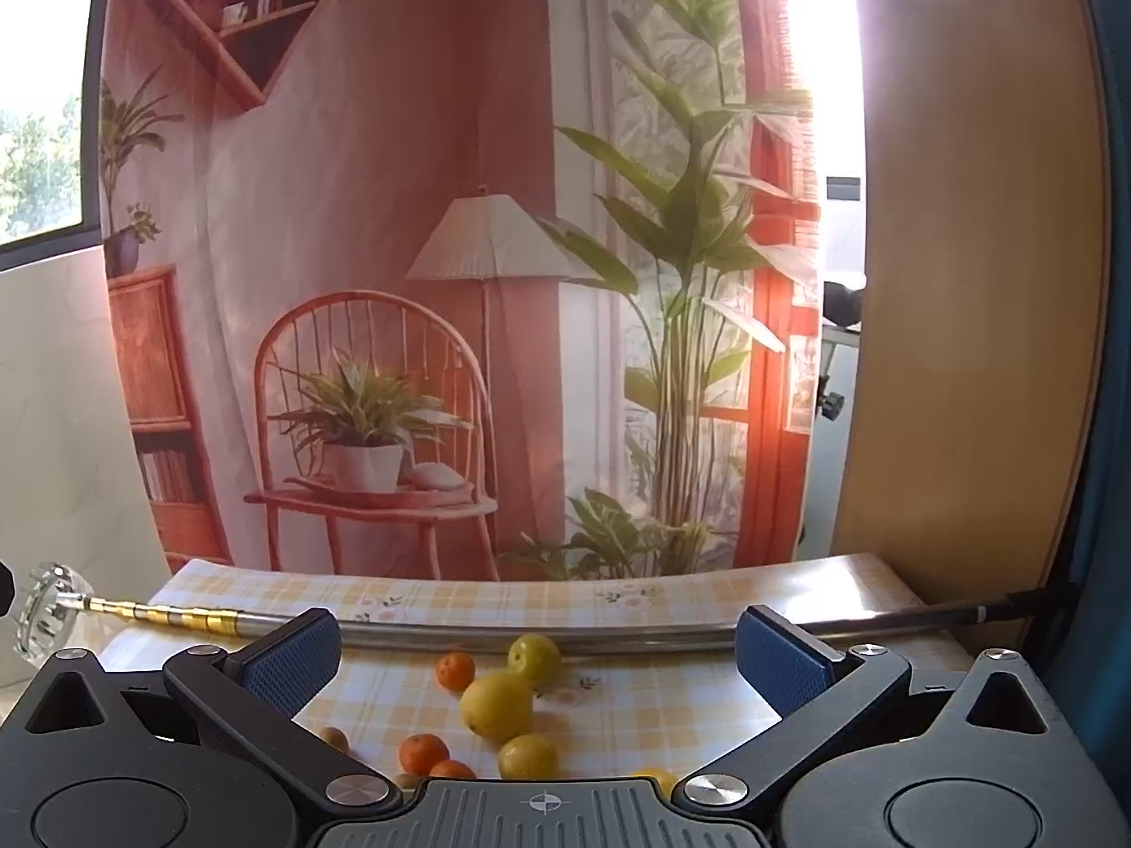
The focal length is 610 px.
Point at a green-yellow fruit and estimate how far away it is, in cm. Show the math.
Pixel: (536, 659)
Edge pixels: (514, 642), (556, 674)
Size in pixels = sqrt((556 - 514)**2 + (674 - 642)**2) = 53 px
Actual size ~ 4.6 cm
Distance from the camera = focal length * actual size / size in pixels = 610 * 4.6 / 53 = 52.9 cm
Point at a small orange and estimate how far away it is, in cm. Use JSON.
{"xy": [423, 750], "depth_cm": 42.2}
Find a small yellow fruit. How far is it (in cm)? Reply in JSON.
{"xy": [527, 757], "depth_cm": 40.1}
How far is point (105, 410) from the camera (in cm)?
113.9
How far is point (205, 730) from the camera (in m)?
0.07
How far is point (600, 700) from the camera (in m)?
0.51
